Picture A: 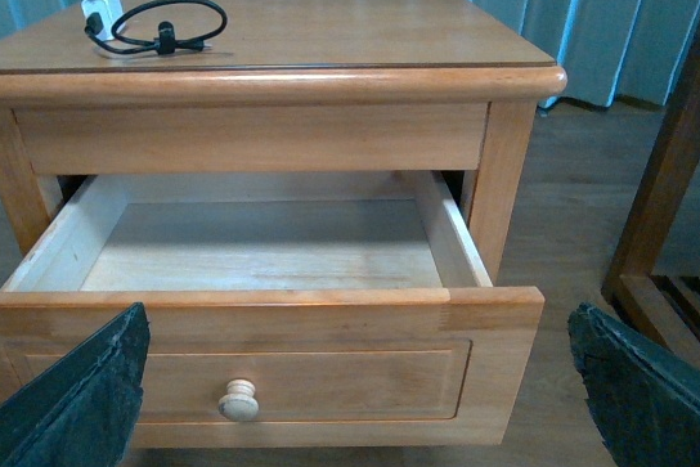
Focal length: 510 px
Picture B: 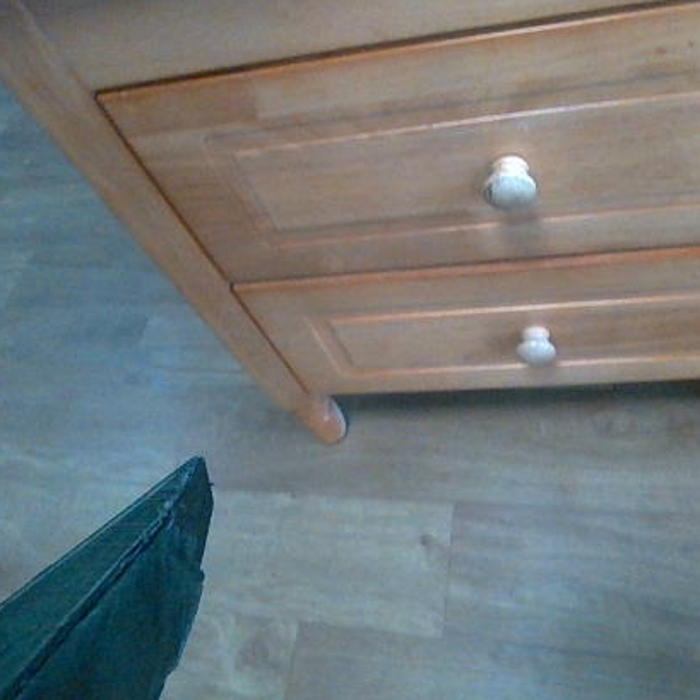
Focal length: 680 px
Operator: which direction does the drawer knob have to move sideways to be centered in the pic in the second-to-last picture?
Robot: right
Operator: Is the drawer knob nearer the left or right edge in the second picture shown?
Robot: right
